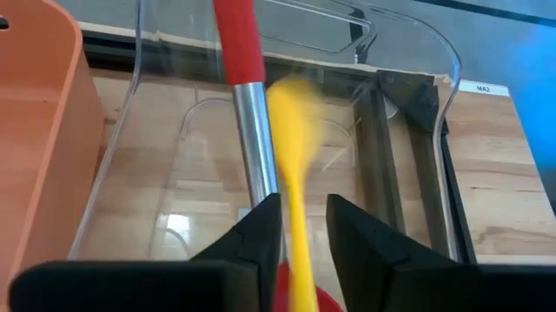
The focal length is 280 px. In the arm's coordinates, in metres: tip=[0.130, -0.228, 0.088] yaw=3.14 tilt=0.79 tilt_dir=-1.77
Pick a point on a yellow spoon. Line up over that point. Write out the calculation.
Yellow spoon: pixel (304, 115)
Going straight down, the gripper lands at: (266, 239)
Offset right in the picture ≈ 0.027 m
Offset up in the picture ≈ 0.098 m
Picture right, in the arm's axes = (cos(yaw), sin(yaw)) = (cos(3.14), sin(3.14)) = (-1.000, 0.002)
Picture up, in the arm's axes = (-sin(yaw), cos(yaw)) = (-0.002, -1.000)
Move = offset right * picture right + offset up * picture up = 0.027 * (-1.000, 0.002) + 0.098 * (-0.002, -1.000) = (-0.027, -0.098) m
Target = tip + move = (0.130, -0.228) + (-0.027, -0.098) = (0.103, -0.326) m
Distance to move = sqrt((-0.027)^2 + (-0.098)^2) = 0.102 m
Lined up before moving (within 0.02 m)? 0.102 >= 0.02, so no
